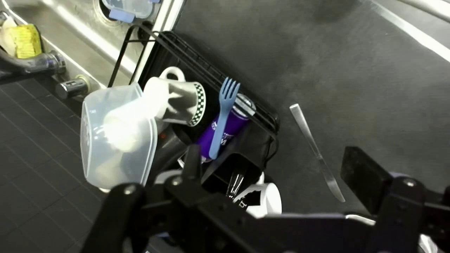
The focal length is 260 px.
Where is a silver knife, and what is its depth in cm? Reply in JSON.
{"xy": [297, 113], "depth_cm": 48.1}
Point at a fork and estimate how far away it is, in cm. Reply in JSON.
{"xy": [230, 88], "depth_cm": 36.9}
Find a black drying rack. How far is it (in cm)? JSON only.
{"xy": [172, 52], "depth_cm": 39.8}
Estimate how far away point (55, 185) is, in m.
0.58
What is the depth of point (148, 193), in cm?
11.3
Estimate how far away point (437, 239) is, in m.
0.11
